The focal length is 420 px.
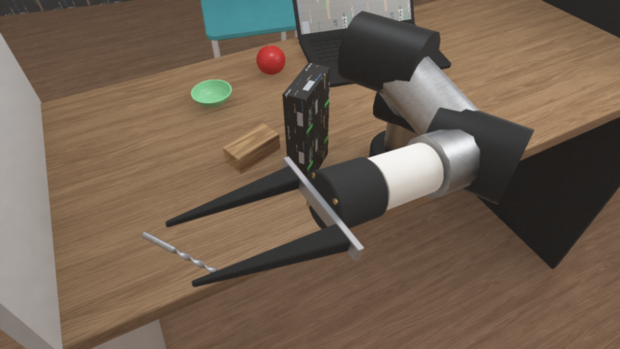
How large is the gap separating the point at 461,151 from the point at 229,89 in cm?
59.8

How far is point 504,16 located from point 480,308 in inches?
36.71

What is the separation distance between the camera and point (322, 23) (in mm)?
1044

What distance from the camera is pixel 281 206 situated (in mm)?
686

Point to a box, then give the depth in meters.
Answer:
[307,118], 0.607 meters

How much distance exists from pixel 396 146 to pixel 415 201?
101 millimetres

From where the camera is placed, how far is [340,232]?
0.33 meters

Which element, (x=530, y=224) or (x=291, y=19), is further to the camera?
(x=291, y=19)

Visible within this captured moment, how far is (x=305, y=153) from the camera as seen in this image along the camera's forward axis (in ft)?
2.15

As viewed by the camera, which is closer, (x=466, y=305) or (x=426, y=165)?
(x=426, y=165)

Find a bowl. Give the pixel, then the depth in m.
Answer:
(212, 93), 0.898 m

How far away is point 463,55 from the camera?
100.0cm

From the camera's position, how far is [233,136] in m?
0.81

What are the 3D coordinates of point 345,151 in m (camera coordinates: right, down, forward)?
(0.066, -0.043, 0.774)

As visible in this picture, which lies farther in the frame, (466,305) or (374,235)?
(374,235)

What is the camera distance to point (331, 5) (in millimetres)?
1038

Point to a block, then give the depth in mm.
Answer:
(252, 148), 727 mm

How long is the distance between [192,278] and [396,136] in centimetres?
38.4

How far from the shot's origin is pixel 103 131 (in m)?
0.82

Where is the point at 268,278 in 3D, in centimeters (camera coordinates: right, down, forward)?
(-15.2, 37.5, 150.3)
